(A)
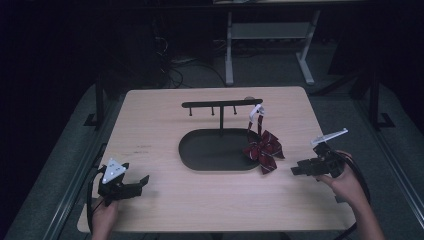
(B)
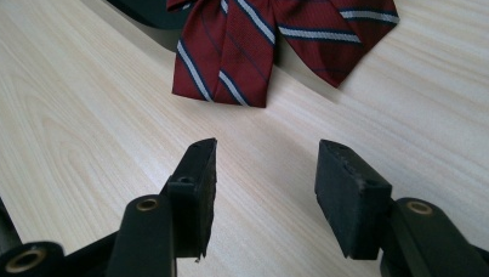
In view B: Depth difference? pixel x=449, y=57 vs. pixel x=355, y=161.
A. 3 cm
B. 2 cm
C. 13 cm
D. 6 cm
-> D. 6 cm
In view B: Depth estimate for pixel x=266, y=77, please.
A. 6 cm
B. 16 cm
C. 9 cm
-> B. 16 cm
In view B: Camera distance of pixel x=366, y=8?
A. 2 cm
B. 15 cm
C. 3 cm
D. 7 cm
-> B. 15 cm
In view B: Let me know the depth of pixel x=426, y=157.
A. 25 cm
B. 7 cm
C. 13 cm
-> C. 13 cm
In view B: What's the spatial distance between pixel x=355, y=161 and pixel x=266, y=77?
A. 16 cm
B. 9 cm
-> B. 9 cm
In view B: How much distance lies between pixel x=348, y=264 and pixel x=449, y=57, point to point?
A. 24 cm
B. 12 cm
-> B. 12 cm
